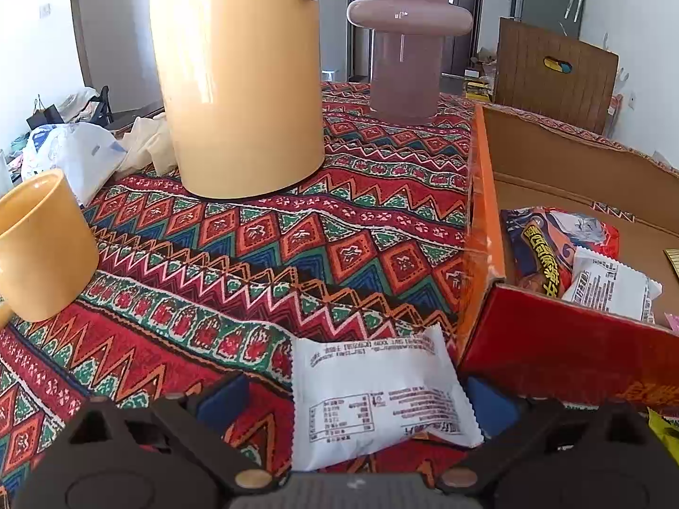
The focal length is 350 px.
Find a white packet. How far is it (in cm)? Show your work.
Location: (377, 395)
Endpoints: (294, 406), (462, 387)
Size in pixels = sqrt((462 - 294)^2 + (406 - 387)^2) = 169 px
Actual size ≈ 7.0 cm
Distance = focal length * actual size / size in pixels = 350 * 7.0 / 169 = 14.5 cm
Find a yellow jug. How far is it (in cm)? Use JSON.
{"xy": [240, 84], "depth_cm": 20.8}
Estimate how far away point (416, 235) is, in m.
0.240
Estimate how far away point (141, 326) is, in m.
0.181
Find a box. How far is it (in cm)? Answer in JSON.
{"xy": [575, 357], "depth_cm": 12.3}
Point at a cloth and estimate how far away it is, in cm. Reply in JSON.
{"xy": [250, 268], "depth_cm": 21.7}
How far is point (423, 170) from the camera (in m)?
0.308
